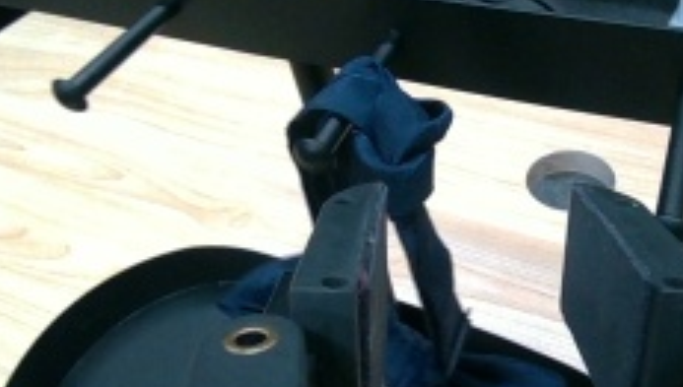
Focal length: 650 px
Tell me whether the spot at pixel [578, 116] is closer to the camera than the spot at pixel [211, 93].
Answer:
Yes
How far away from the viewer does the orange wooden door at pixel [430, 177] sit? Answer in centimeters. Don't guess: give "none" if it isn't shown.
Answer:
none
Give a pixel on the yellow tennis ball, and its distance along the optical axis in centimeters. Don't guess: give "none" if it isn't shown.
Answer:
none
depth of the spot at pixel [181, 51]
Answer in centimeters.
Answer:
Roughly 54.4 centimeters
